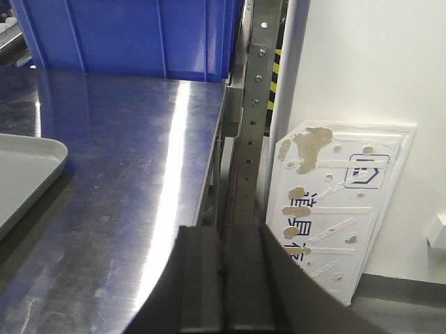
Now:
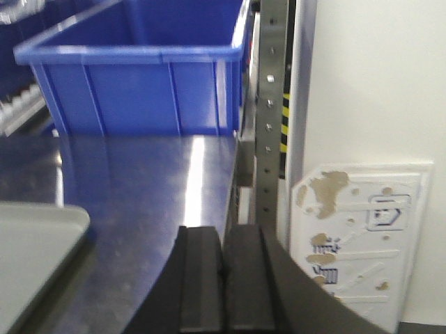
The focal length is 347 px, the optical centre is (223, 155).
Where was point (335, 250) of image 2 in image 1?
[311, 204]
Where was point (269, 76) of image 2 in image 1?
[263, 23]
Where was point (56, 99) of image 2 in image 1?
[34, 31]
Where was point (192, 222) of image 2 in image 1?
[175, 162]
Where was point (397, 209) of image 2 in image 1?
[375, 169]
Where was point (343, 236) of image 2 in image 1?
[320, 191]
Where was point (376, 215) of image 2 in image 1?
[354, 173]
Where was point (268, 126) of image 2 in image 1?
[258, 76]
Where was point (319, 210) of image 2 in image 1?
[300, 165]
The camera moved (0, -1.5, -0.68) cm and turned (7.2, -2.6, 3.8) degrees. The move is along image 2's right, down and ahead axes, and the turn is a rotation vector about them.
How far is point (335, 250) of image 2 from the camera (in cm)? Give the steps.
In image 1: (311, 204)
Lens distortion: small
With the camera's turn undone = (311, 204) rotated by (-7.2, 2.6, -3.8) degrees = (335, 244)
Disparity in y = 244 - 250 = -6 px, too small to triangulate
Depth by eye ≈ 85.8 cm
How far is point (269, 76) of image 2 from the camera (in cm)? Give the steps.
In image 1: (263, 23)
Lens distortion: small
With the camera's turn undone = (263, 23) rotated by (-7.2, 2.6, -3.8) degrees = (270, 68)
Disparity in y = 68 - 76 = -8 px, too small to triangulate
Depth by eye ≈ 65.0 cm
